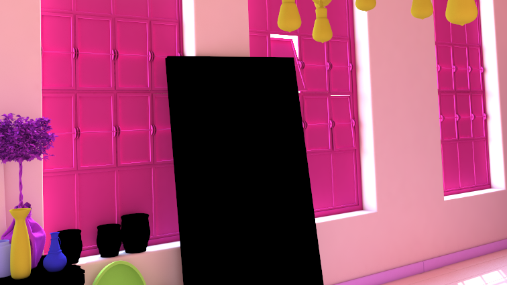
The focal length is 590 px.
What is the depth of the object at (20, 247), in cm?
339.7
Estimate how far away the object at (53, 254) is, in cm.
352.6
